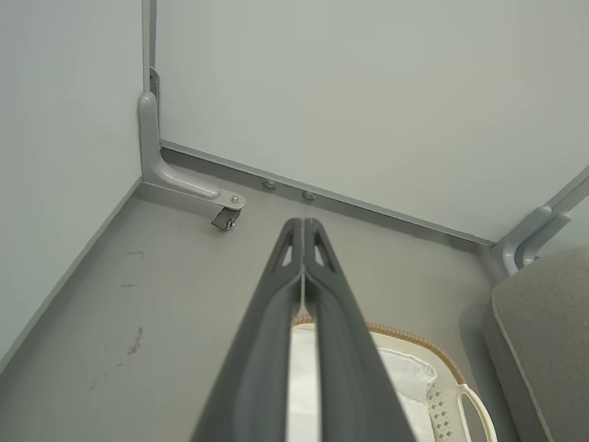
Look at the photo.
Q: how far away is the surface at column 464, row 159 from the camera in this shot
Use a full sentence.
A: Measured from the camera, the surface at column 464, row 159 is 0.658 meters away.
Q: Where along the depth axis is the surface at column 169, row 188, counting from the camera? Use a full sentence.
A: The range from the camera to the surface at column 169, row 188 is 0.596 meters.
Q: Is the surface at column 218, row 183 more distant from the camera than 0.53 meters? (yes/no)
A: yes
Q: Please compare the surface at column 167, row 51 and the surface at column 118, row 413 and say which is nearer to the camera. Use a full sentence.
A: In this photo, of the surface at column 167, row 51 and the surface at column 118, row 413, the one closer to the camera is the surface at column 118, row 413.
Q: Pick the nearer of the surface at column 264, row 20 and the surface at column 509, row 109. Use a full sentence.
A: The surface at column 264, row 20 and the surface at column 509, row 109 differ in depth, and the closer of them is the surface at column 264, row 20.
